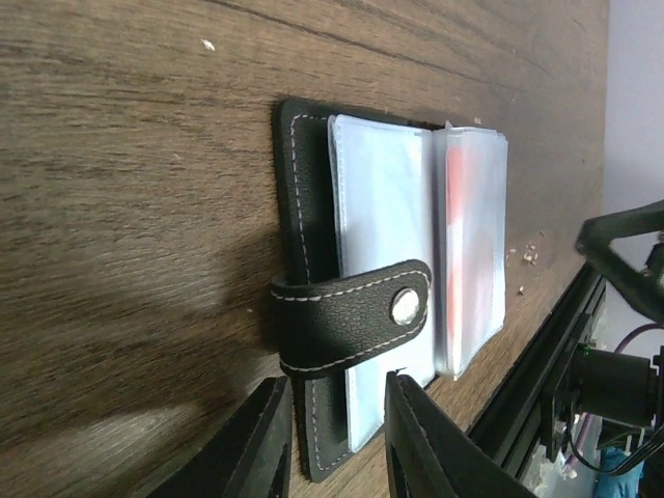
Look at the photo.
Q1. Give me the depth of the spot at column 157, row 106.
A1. About 7.7 cm from the camera.

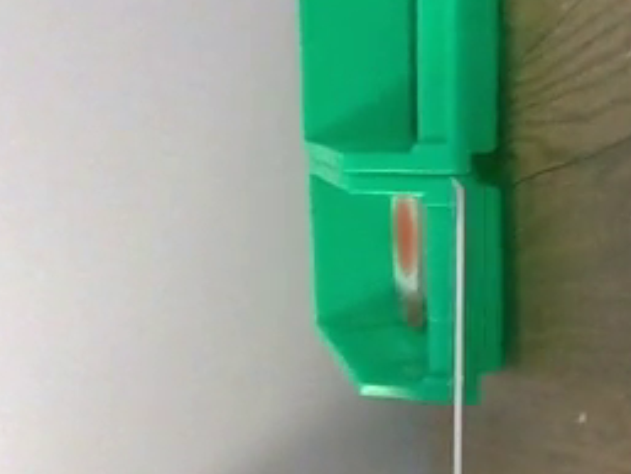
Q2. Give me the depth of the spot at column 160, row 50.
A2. About 76.0 cm from the camera.

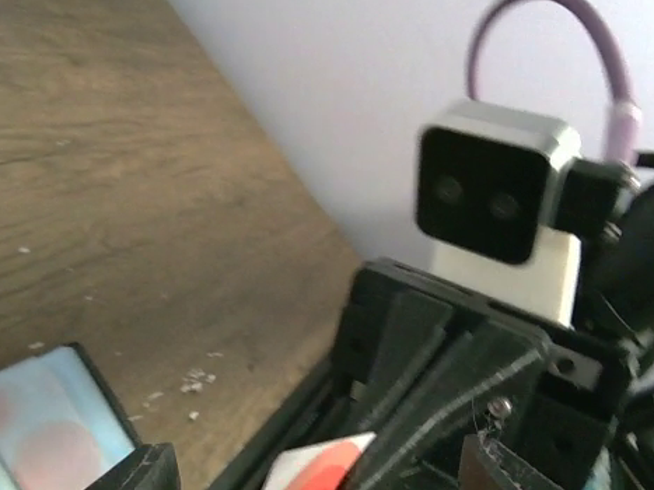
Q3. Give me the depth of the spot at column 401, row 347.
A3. About 16.3 cm from the camera.

